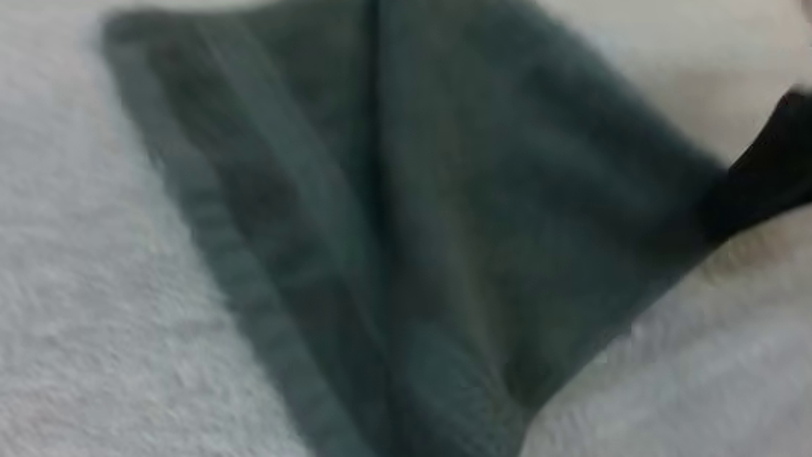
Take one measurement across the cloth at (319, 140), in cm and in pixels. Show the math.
Real span ~ 21.2 cm
Opposite edges: (181, 15), (575, 372)
Span in the image = sqrt((575 - 181)**2 + (372 - 15)**2) = 532 px
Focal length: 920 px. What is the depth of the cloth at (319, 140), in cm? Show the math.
Distance from the camera = focal length * real span / span in the image = 920 * 21.2 / 532 = 36.7 cm
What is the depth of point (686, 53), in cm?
48.6
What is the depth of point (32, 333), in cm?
29.3
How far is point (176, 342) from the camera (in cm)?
31.0
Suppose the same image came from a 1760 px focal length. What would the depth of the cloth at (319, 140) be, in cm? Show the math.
Distance from the camera = focal length * real span / span in the image = 1760 * 21.2 / 532 = 70.1 cm
